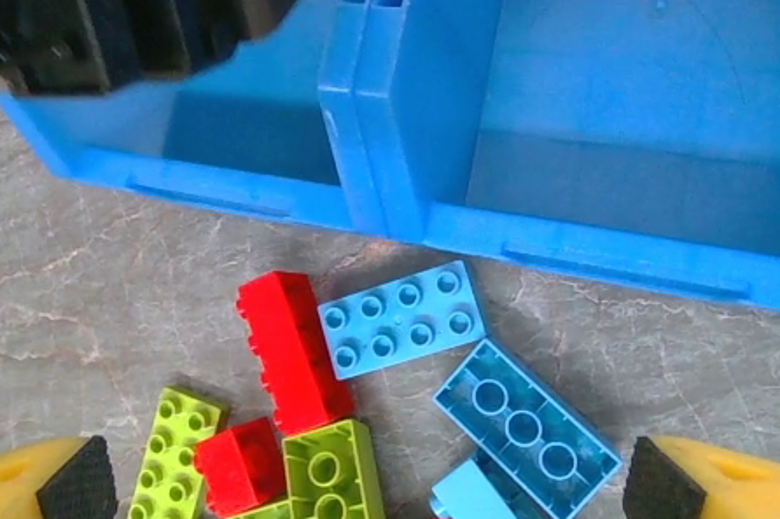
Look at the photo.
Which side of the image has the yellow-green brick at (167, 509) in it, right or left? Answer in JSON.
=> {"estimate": "left"}
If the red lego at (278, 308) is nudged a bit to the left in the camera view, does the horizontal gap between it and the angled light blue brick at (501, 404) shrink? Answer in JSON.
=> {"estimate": "no"}
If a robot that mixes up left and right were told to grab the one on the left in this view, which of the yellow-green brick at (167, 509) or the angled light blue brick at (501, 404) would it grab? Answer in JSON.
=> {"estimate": "the angled light blue brick"}
